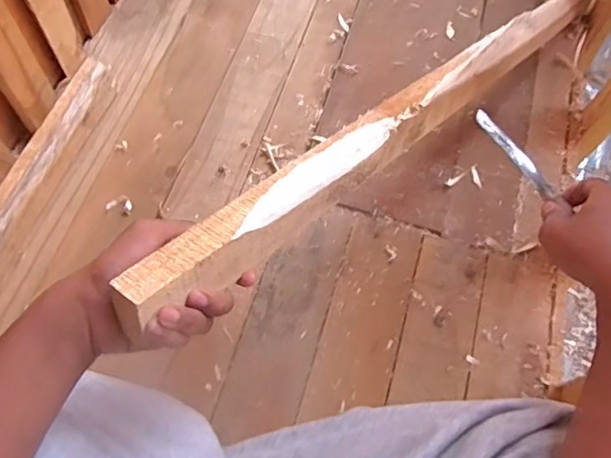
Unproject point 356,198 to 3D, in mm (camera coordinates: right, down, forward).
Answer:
(66, -40, 708)

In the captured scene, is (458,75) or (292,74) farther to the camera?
(292,74)

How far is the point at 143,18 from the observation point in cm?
81.1

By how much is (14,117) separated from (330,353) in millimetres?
492

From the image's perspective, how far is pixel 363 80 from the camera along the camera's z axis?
0.782 metres

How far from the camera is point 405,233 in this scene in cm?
69.7

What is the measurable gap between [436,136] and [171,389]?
469 mm

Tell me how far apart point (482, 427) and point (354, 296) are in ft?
0.836

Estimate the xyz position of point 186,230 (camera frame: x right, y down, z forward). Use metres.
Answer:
(-0.091, 0.001, 0.420)

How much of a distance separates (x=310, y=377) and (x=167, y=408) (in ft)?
0.549

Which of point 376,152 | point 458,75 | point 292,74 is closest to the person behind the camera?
point 376,152

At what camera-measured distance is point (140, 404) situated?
51.6 cm

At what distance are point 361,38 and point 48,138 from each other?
0.462 meters

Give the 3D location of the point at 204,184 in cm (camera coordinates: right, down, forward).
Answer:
(-13.2, -5.9, 71.0)

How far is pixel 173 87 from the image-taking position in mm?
767

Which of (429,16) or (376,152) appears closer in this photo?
(376,152)

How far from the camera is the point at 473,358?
63.6cm

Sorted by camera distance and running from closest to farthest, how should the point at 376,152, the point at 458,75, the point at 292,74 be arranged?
the point at 376,152 < the point at 458,75 < the point at 292,74

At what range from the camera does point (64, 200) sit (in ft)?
2.247

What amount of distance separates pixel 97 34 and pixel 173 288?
0.569m

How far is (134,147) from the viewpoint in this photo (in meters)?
0.718

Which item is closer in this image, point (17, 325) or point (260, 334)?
point (17, 325)

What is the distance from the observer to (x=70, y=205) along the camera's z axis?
68.4 centimetres
